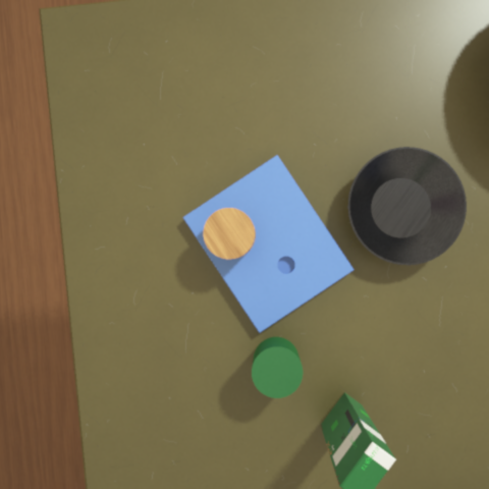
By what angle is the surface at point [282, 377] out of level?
0°
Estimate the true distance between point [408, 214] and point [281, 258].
9.8cm
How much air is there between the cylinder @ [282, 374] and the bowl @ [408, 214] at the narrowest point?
8.6cm
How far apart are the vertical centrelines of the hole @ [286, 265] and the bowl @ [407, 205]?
9.4cm
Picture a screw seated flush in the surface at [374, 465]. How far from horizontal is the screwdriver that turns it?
90°
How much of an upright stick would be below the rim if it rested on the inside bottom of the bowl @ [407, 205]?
1.6cm
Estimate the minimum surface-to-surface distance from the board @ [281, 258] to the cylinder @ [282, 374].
0.7cm
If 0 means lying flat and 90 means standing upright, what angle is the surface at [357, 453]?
89°
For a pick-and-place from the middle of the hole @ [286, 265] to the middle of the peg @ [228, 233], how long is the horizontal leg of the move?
4.5cm
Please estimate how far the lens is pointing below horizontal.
87°
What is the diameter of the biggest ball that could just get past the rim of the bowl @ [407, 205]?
8.0cm
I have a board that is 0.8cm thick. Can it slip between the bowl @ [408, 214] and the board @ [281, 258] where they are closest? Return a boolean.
True
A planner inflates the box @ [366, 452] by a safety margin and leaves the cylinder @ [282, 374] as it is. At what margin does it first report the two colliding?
3.7cm
